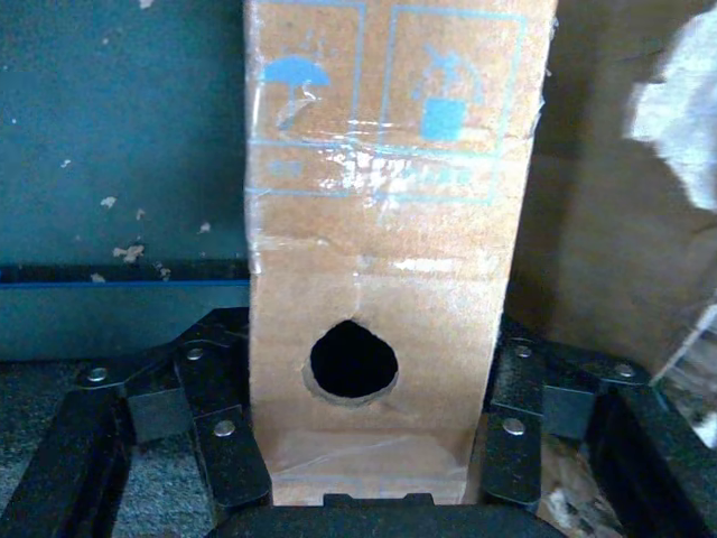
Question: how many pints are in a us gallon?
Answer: 8 pints

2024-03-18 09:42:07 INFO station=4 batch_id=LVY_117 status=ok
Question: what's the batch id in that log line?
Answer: the batch id is LVY_117.

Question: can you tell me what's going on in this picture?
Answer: a black gripper has its jaws on either side of a taped brown cardboard box with blue printed symbols and a hole in it, with a worn dark teal surface to the left.

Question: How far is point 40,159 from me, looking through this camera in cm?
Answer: around 22.2cm

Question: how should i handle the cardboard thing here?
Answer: gently, and keep it dry

